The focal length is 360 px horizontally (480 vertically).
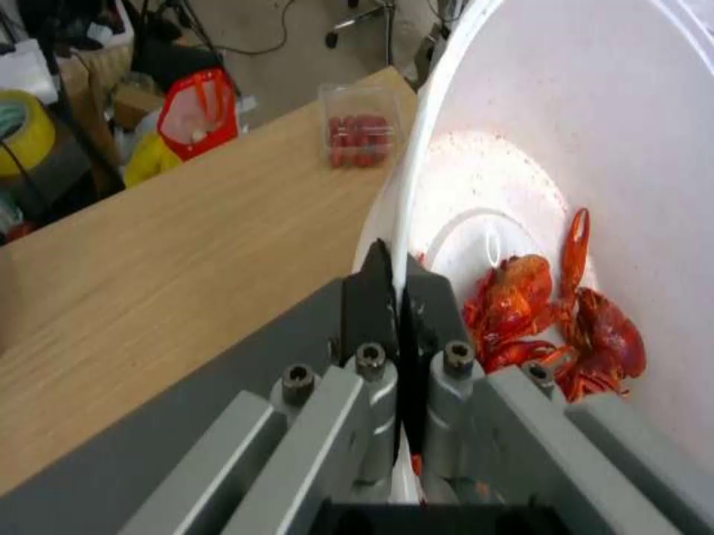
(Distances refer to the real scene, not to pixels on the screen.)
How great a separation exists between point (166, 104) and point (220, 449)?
1.401 m

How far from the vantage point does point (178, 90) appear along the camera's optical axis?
51.53 inches

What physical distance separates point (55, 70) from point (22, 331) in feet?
2.295

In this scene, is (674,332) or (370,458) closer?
(370,458)

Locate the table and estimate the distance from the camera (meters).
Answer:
(186, 224), 0.518 meters

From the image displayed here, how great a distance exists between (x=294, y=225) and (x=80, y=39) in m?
1.585

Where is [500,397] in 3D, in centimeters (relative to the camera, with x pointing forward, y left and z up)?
(8.2, -3.3, -2.1)

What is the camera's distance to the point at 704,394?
205 mm

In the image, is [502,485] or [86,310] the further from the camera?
[86,310]

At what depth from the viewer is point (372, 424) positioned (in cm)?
9.5

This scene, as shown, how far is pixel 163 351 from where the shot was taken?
1.446 ft

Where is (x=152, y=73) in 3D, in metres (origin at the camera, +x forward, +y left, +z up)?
(1.626, 0.903, 0.667)

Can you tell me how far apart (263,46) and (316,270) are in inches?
71.39

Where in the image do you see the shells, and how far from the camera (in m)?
(554, 322), 0.222 m

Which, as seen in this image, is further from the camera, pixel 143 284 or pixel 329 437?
pixel 143 284

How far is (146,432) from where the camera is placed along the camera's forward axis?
15.78 inches

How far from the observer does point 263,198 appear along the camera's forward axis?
55.0 centimetres

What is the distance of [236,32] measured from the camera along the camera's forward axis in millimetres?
2028

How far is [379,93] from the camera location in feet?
2.039
